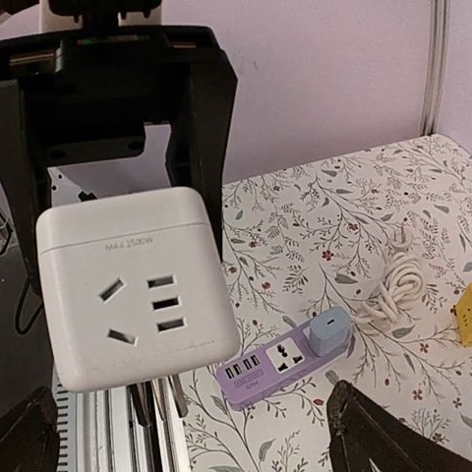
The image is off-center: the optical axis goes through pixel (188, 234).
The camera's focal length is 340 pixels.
(1) With x right, y down, z forward as the camera axes, give the position of the light blue plug relative to the gripper's fingertips in inches.
Solution: (5.7, 1.6, 8.5)
(2) Along the camera's axes (x right, y down, z forward), how many inches is the purple power strip from the gripper's fingertips in x, in y, and in z? Make each value positive if it lies on that axis's positive side of the fingertips.
Solution: (2.6, 4.0, 9.5)
